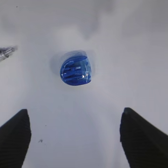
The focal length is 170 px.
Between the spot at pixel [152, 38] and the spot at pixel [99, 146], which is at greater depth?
the spot at pixel [99, 146]
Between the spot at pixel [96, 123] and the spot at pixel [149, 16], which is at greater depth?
the spot at pixel [96, 123]
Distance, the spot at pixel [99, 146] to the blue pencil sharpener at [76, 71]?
0.134 metres
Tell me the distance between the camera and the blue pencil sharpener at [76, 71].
0.221 metres
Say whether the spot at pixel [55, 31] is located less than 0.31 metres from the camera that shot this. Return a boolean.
true
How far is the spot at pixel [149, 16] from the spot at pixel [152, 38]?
0.027 metres
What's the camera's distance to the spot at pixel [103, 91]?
0.249 metres
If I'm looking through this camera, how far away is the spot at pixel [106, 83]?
0.245 metres
